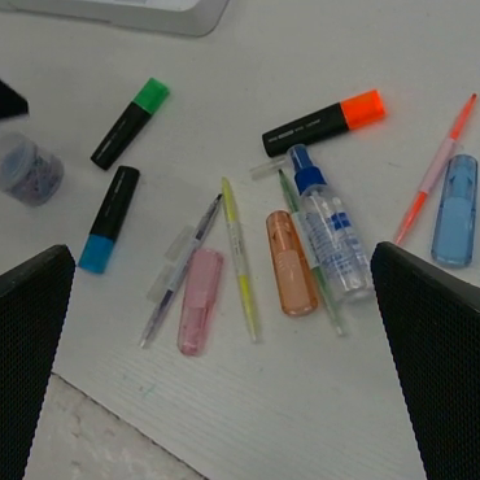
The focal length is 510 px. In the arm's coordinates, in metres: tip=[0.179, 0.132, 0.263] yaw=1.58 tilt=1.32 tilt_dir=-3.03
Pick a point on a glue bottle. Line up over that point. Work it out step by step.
Glue bottle: pixel (331, 230)
Going straight down, the gripper lands at: (362, 339)
Offset right in the image ≈ -0.010 m
Offset up in the image ≈ 0.076 m
Image right, in the arm's axes = (cos(yaw), sin(yaw)) = (cos(1.58), sin(1.58)) = (-0.009, 1.000)
Image up, in the arm's axes = (-sin(yaw), cos(yaw)) = (-1.000, -0.009)
Move = offset right × image right + offset up × image up = -0.010 × (-0.009, 1.000) + 0.076 × (-1.000, -0.009) = (-0.076, -0.011) m
New position = tip + move = (0.179, 0.132) + (-0.076, -0.011) = (0.103, 0.121) m
Distance to move = √((-0.076)² + (-0.011)²) = 0.077 m
Lined up already (within 0.02 m)? 0.077 ≥ 0.02, so no
